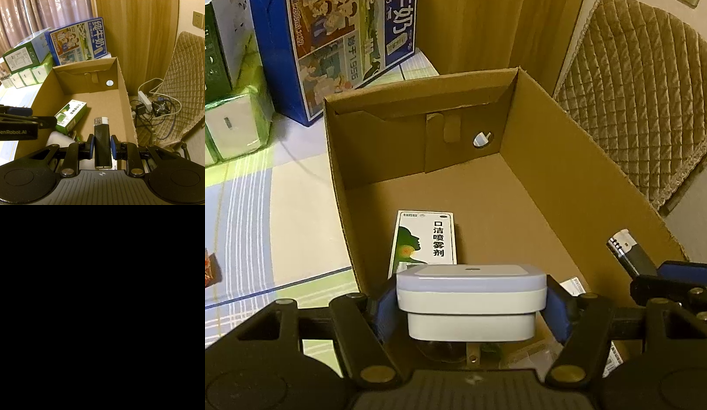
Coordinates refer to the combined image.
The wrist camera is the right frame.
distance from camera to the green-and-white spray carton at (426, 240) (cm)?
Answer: About 28.5 centimeters from the camera.
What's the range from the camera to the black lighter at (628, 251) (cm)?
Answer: Looks like 18.1 centimeters.
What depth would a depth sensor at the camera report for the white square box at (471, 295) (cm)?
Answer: Somewhere near 11.9 centimeters.
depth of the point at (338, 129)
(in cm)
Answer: That's 29.8 centimeters.
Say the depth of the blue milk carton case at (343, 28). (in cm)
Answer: 39.2 centimeters.
